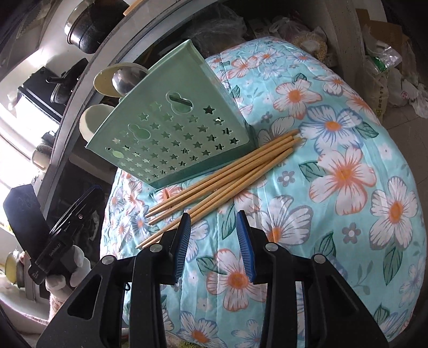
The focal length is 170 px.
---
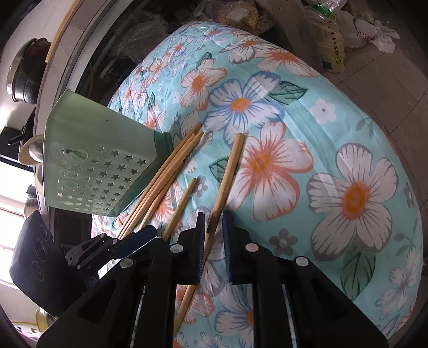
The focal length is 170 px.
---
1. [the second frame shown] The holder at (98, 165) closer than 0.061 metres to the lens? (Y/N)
N.
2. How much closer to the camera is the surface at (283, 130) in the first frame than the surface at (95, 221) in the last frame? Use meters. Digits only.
0.130
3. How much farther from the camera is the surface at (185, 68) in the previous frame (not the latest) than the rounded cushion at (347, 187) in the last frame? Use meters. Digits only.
0.034
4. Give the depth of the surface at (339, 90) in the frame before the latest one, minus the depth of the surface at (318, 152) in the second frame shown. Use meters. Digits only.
0.058
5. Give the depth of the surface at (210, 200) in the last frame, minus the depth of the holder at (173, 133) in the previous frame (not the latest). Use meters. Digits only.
-0.033
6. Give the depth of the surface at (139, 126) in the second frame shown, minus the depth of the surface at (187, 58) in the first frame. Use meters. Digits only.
0.070
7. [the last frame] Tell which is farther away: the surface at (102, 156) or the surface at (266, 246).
surface at (102, 156)
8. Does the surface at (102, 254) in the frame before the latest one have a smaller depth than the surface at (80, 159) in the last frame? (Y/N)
N.
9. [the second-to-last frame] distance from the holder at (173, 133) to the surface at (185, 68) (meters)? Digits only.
0.075
